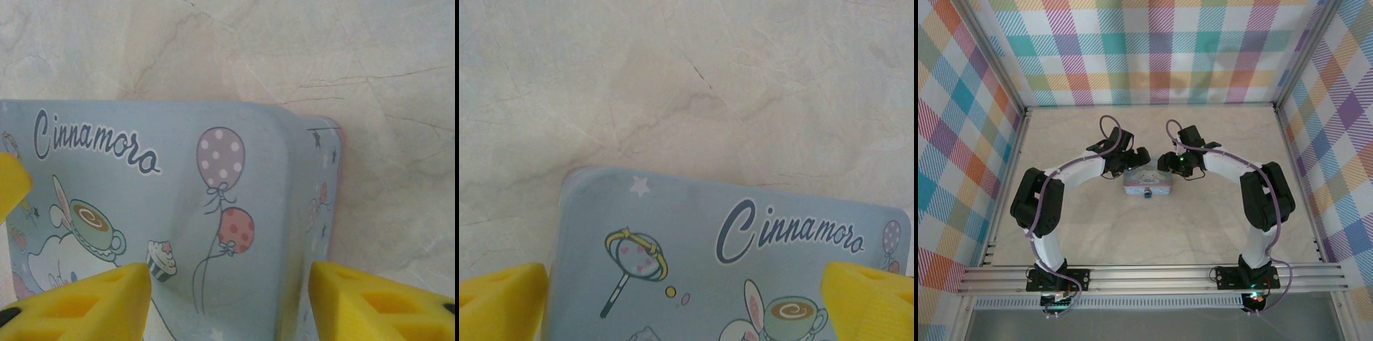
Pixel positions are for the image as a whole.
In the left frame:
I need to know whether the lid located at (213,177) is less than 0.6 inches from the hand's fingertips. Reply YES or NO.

NO.

